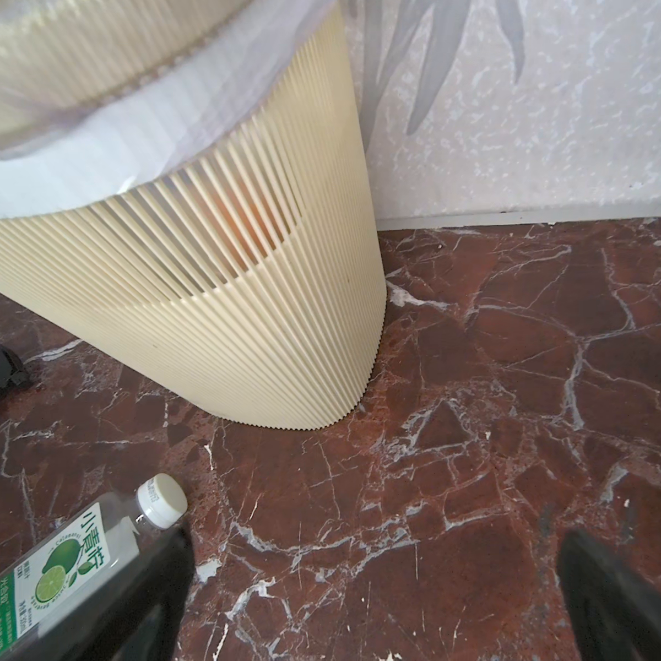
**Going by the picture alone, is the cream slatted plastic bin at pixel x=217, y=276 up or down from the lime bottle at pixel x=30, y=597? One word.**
Up

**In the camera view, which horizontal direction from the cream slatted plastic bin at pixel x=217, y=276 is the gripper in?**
Right

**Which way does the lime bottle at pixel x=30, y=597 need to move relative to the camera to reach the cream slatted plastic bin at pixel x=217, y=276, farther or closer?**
Closer

